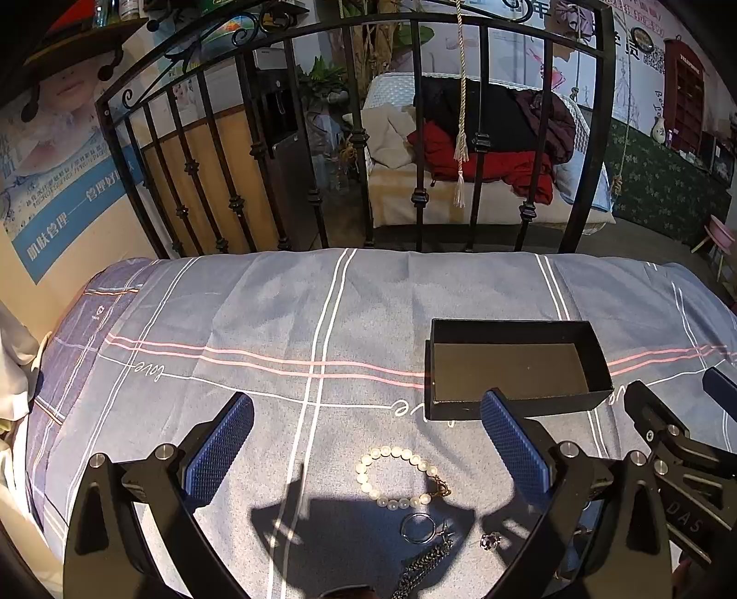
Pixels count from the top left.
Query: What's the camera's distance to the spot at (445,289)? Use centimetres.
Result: 36.8 cm
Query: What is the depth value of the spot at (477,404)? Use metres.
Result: 0.225 m
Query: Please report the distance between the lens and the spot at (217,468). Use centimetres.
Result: 7.3 cm
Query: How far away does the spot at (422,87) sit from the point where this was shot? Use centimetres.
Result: 91.3 cm
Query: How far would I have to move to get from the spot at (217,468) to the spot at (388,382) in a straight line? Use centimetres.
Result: 22.8 cm
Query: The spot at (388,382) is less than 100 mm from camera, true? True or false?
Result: false
